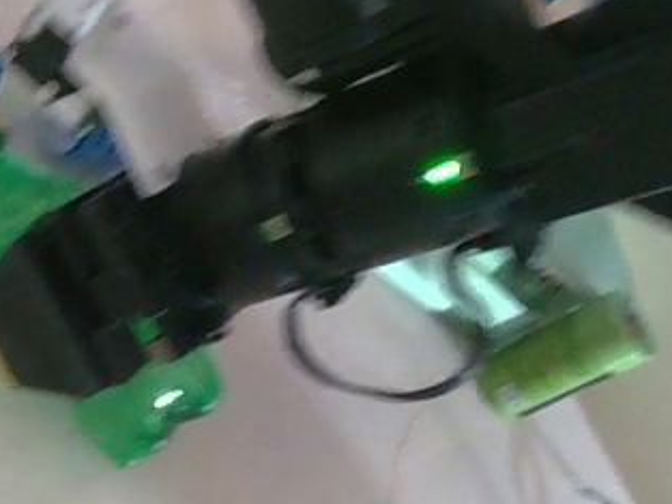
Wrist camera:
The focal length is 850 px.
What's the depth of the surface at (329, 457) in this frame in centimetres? I'd estimate 45.8 cm.
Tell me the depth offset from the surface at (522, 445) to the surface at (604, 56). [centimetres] Something like -40.6 cm.
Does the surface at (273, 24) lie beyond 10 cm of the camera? Yes
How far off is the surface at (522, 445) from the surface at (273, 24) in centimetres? Roughly 45.3 cm in a straight line.
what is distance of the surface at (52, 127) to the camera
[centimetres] Close to 40.5 cm.
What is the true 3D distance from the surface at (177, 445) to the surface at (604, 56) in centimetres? My estimate is 26.1 cm.
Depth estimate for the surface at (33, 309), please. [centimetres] Estimated at 27.1 cm.
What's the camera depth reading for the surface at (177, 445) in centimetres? I'd estimate 38.6 cm.
